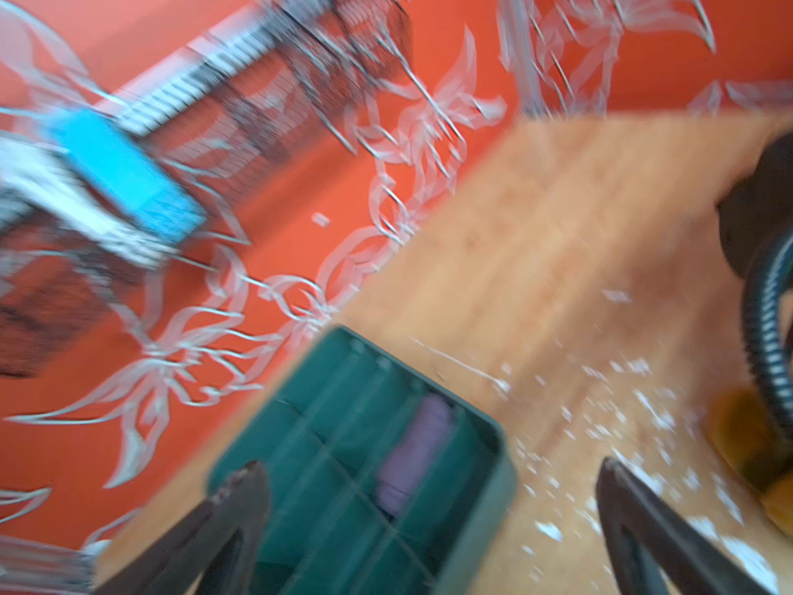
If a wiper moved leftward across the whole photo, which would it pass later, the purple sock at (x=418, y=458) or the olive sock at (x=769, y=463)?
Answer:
The purple sock.
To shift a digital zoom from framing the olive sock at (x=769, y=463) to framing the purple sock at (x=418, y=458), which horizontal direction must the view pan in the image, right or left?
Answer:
Left.
